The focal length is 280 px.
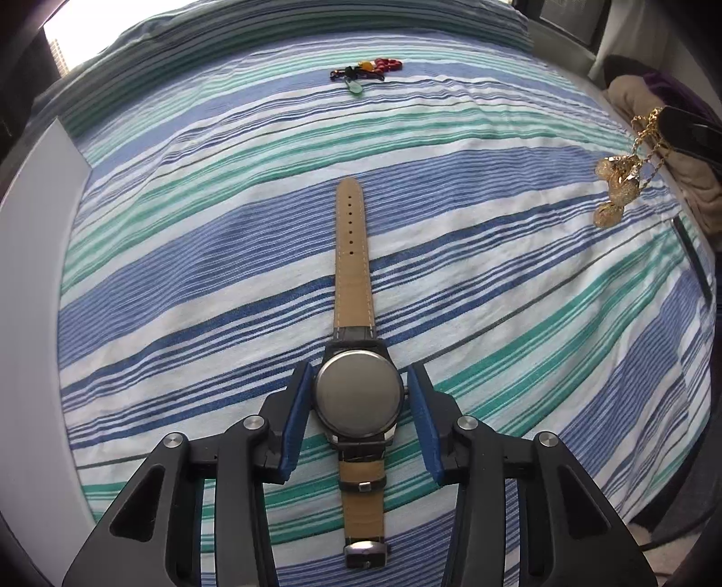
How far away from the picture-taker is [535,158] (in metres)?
0.194

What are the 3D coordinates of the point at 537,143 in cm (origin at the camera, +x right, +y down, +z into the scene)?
(18.2, -15.7, 20.7)

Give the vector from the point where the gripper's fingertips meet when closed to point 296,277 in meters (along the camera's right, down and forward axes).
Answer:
(-0.032, -0.045, 0.011)

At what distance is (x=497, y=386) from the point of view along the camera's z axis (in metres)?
0.123

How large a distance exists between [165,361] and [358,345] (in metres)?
0.104

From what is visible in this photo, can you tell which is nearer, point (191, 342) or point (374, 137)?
point (191, 342)

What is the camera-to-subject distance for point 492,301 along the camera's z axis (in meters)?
0.140

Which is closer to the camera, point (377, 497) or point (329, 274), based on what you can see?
point (377, 497)

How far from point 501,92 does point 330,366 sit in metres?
0.374

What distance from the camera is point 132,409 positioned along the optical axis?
108 mm

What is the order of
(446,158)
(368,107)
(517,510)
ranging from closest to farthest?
(517,510) → (446,158) → (368,107)

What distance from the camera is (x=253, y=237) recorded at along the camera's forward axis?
0.150 meters

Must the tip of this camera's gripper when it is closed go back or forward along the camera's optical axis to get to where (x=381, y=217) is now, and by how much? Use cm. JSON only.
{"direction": "forward", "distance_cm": 2.7}

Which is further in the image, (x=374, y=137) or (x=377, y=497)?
(x=374, y=137)

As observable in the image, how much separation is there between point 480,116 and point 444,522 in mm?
319

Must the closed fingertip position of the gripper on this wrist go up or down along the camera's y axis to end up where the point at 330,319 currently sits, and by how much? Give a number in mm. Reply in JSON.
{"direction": "up", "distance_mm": 24}

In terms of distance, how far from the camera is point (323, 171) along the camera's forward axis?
17.2 cm

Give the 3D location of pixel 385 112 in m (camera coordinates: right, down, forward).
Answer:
(0.024, -0.164, 0.205)

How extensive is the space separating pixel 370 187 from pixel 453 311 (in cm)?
9.2

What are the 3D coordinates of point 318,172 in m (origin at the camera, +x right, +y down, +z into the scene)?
(-0.026, -0.084, 0.171)

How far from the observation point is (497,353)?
12.9 centimetres

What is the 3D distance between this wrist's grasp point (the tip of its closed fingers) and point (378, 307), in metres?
0.032

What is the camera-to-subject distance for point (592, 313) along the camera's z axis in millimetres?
138

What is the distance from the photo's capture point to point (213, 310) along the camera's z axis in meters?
0.133

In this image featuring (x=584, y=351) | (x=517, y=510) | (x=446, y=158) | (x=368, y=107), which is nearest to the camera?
(x=517, y=510)

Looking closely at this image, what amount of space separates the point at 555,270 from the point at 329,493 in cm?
18.3

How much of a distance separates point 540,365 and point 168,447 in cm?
17.0
